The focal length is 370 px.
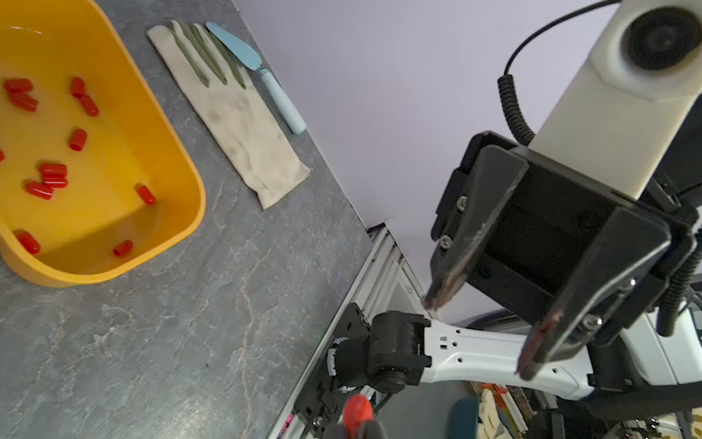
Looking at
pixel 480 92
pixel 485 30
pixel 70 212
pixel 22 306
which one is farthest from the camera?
pixel 480 92

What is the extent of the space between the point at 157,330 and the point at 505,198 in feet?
1.143

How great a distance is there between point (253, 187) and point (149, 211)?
0.151 m

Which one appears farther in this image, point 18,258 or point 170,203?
point 170,203

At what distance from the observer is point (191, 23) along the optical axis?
1.693 ft

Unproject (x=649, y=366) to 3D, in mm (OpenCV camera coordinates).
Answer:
(269, 125, 334)

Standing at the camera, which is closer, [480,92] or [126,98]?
[126,98]

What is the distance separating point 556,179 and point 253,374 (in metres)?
0.388

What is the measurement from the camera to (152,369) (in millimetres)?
342

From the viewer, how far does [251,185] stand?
1.673ft

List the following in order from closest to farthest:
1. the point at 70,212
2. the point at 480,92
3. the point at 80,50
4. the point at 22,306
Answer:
the point at 22,306 → the point at 70,212 → the point at 80,50 → the point at 480,92

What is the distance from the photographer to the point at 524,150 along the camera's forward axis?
0.154 m

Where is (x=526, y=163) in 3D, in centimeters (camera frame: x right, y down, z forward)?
(6.6, -1.9, 14.3)

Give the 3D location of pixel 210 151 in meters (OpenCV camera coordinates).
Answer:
(-0.181, -0.081, 0.481)

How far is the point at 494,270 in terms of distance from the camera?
0.543 ft

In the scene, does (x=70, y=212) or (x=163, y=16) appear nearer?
(x=70, y=212)

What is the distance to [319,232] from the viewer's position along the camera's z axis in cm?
60.5

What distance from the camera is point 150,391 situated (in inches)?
13.15

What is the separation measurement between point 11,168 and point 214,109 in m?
0.237

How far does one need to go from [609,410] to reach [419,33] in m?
0.527

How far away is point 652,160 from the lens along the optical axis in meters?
0.136

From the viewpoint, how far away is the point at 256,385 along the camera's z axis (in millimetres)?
422

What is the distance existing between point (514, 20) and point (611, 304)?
0.530 metres
